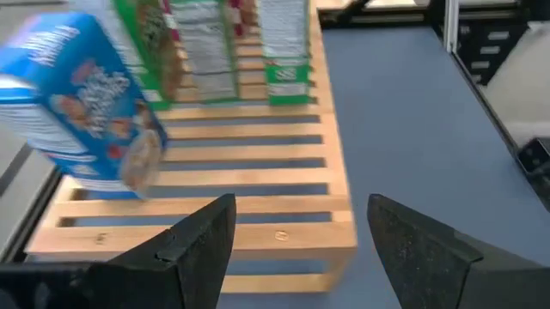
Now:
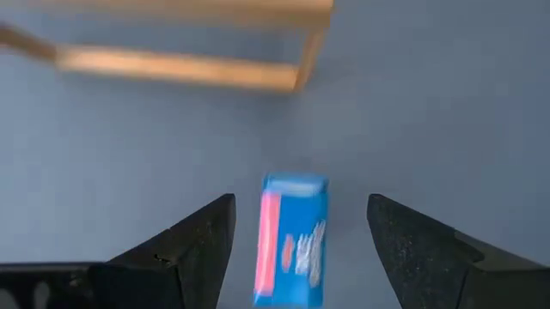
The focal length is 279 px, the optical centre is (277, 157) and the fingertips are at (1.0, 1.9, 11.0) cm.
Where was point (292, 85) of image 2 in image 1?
[322, 287]
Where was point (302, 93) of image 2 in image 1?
[331, 293]
